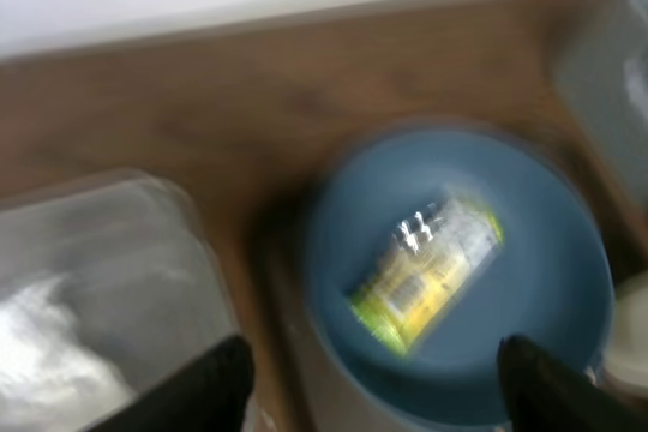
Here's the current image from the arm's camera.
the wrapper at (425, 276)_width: 62 millimeters.
